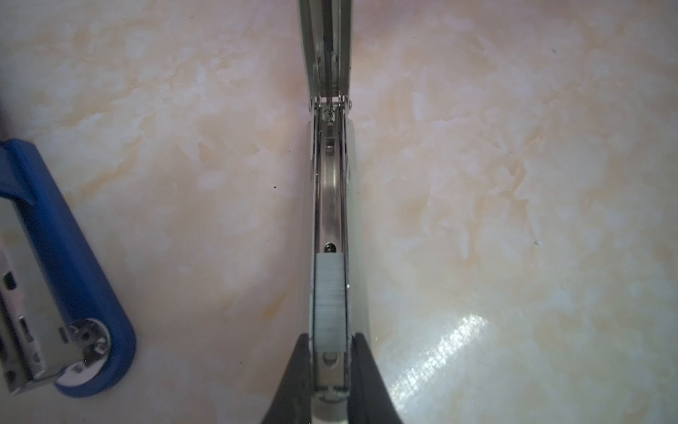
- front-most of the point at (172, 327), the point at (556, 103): The point at (172, 327).
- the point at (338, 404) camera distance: 72 mm.
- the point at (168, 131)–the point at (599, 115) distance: 317 mm.
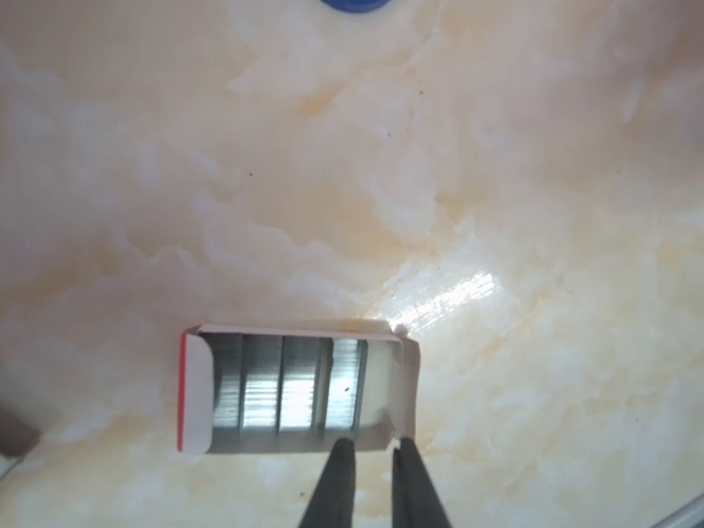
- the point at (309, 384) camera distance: 132 mm.
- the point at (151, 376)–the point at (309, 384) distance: 52 mm.
